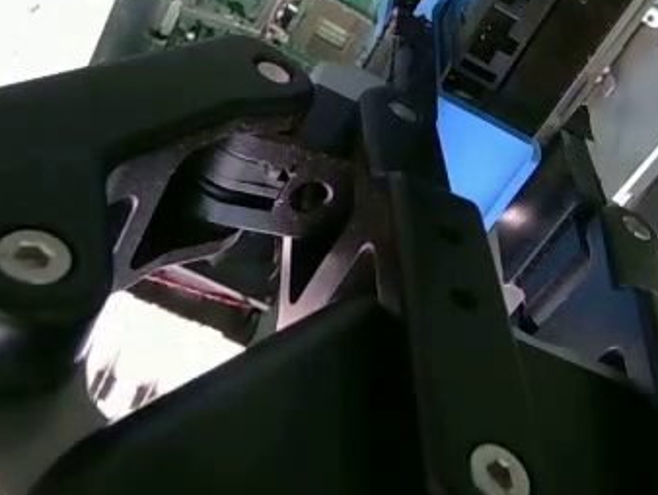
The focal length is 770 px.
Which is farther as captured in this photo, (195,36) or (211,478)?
(195,36)

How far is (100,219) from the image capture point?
7.7 cm

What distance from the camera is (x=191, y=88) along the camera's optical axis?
98 mm

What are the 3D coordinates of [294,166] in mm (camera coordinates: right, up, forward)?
(-5, 11, 108)

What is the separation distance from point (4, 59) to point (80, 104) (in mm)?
294

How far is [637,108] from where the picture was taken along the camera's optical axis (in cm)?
39.7

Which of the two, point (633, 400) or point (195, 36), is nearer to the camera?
point (633, 400)

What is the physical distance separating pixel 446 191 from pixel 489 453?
0.039 m

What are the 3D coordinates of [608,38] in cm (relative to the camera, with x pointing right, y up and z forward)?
(5.3, 4.0, 13.8)

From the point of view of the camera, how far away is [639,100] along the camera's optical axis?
1.308 feet

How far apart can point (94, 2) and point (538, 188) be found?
25.0 cm

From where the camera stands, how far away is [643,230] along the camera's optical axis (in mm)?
122

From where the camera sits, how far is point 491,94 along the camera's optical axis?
0.148m

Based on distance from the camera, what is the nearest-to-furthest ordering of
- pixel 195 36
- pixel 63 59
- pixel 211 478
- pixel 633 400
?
pixel 211 478, pixel 633 400, pixel 63 59, pixel 195 36

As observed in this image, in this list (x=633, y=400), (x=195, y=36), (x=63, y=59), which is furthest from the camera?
(x=195, y=36)

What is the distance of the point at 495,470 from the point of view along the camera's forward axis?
6.8 centimetres

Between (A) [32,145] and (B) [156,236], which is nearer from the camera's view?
(A) [32,145]

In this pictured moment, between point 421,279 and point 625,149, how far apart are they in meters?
0.331

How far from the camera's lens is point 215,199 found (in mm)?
107

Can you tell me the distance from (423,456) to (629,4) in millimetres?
104

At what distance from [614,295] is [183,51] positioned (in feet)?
0.224

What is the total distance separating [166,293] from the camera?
0.413 meters

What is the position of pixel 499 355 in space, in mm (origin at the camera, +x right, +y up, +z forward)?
(17, -11, 78)
